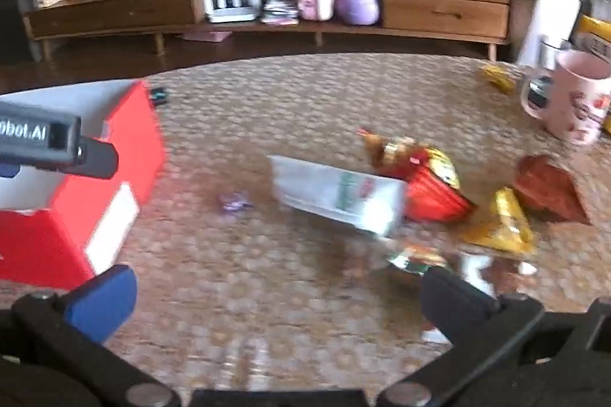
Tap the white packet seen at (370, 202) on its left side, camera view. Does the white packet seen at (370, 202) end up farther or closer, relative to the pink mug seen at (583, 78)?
closer
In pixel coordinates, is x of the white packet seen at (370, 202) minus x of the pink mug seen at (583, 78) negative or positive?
negative
